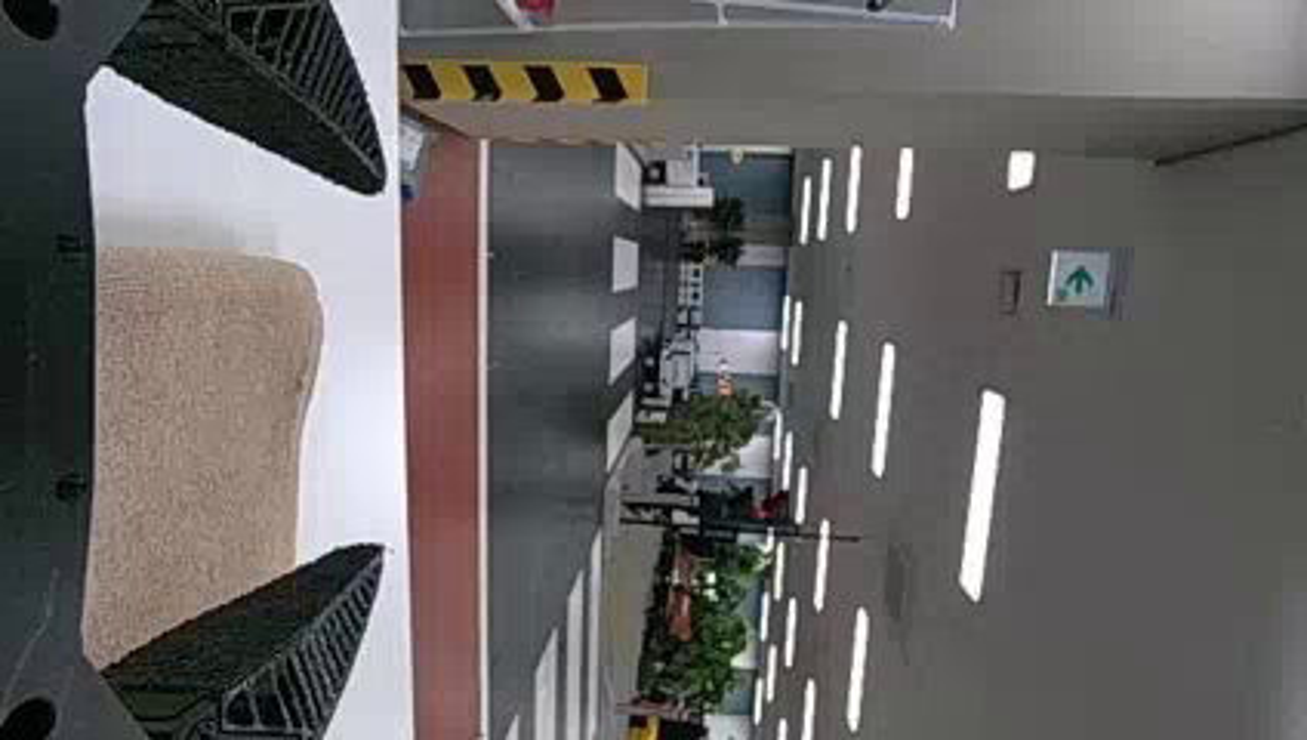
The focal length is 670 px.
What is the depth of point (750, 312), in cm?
1280.8
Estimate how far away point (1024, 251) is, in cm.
365.0
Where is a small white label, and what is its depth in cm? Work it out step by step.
Position in the image: (1083, 269)
Opposite edges: (1052, 279), (1108, 279)
Span in the image = 1108 - 1052 = 56 px
Physical span ≈ 22.3 cm
Distance = focal length · physical span / span in the image = 670 · 22.3 / 56 = 266.8 cm
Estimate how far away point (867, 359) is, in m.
7.298
